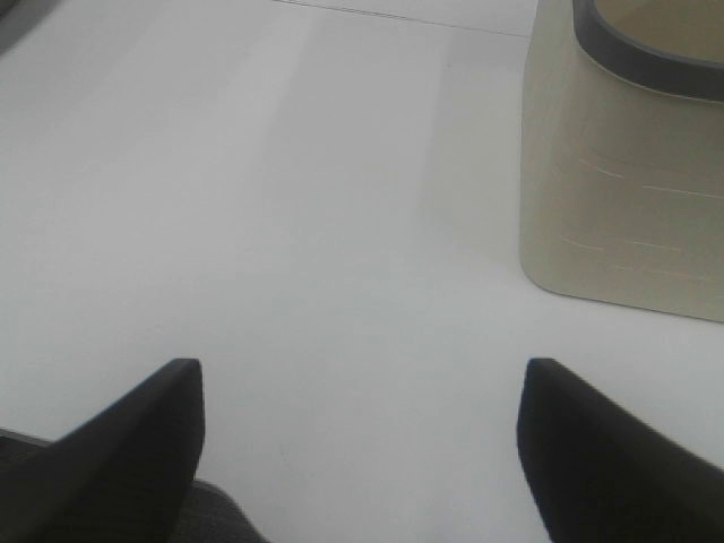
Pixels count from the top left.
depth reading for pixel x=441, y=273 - 43.7 centimeters
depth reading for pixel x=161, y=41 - 61.9 centimeters
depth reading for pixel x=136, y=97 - 55.5 centimeters
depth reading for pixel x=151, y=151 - 50.8 centimeters
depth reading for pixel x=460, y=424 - 36.1 centimeters
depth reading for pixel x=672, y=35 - 51.5 centimeters
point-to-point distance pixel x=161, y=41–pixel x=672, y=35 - 51.0 centimeters
